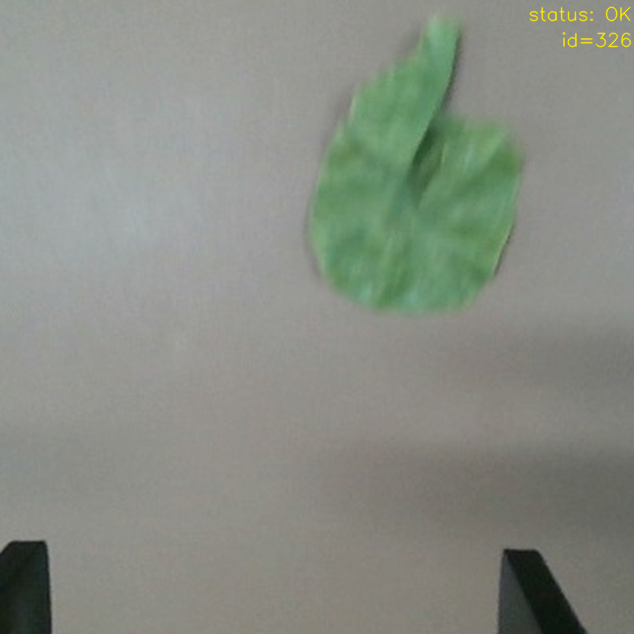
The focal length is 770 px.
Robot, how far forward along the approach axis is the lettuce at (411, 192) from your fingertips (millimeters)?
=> 239 millimetres
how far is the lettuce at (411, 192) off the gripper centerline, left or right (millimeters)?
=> right 55 millimetres
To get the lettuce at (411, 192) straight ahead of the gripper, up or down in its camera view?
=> up
